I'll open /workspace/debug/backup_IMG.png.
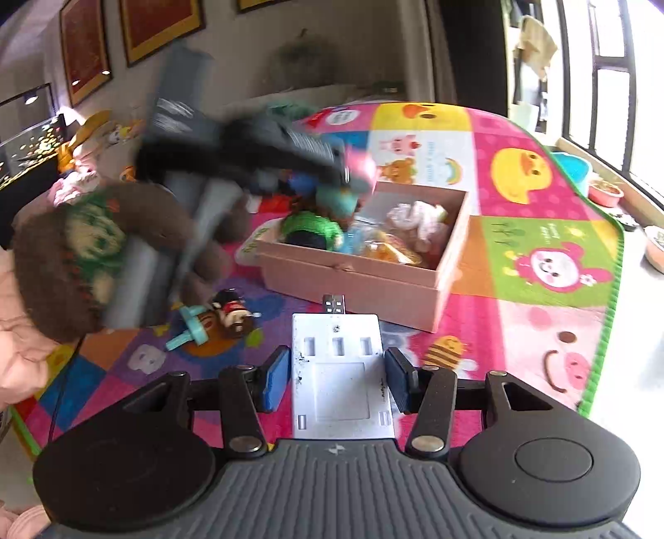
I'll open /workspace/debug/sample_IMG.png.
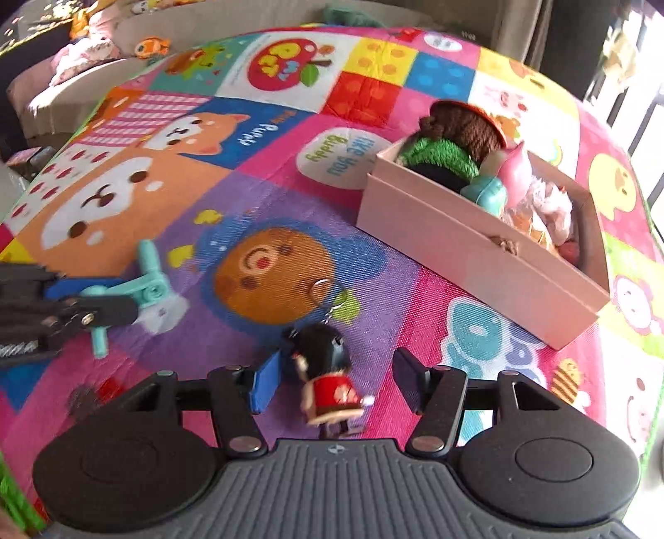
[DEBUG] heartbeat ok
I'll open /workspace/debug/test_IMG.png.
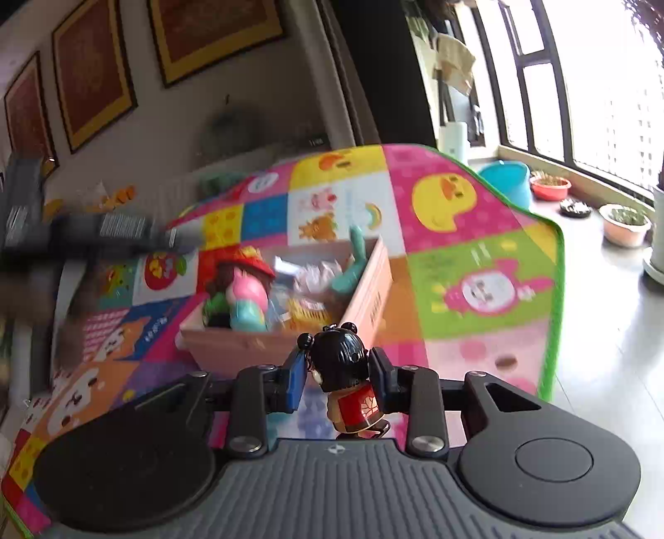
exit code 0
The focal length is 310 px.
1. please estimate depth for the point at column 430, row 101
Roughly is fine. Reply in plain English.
The z-distance from the camera to the point at column 430, row 101 is 0.98 meters.
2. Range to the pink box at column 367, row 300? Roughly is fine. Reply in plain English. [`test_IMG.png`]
The pink box at column 367, row 300 appears at a camera distance of 0.31 meters.
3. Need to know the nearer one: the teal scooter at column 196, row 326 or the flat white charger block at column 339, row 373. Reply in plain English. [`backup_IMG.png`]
Of the teal scooter at column 196, row 326 and the flat white charger block at column 339, row 373, the shallower in depth is the flat white charger block.
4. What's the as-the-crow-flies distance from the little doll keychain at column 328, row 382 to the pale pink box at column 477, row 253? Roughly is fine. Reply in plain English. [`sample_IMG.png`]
The little doll keychain at column 328, row 382 and the pale pink box at column 477, row 253 are 0.14 meters apart.
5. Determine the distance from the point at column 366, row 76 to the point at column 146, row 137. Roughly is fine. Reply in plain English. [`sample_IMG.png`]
The actual distance between the point at column 366, row 76 and the point at column 146, row 137 is close to 0.34 meters.
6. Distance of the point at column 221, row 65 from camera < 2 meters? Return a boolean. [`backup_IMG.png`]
True
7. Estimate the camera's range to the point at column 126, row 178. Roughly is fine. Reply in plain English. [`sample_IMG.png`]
Looking through the camera, the point at column 126, row 178 is about 0.26 meters away.
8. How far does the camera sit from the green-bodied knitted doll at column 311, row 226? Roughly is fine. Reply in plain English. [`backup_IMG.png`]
The depth of the green-bodied knitted doll at column 311, row 226 is 0.33 meters.
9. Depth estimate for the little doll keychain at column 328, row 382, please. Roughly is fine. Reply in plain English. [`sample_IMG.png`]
The little doll keychain at column 328, row 382 has a depth from the camera of 0.13 meters.
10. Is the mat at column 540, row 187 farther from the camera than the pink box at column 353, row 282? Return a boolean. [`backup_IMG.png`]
True
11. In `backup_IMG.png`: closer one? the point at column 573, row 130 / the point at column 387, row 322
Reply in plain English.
Out of the point at column 573, row 130 and the point at column 387, row 322, closest to the camera is the point at column 387, row 322.
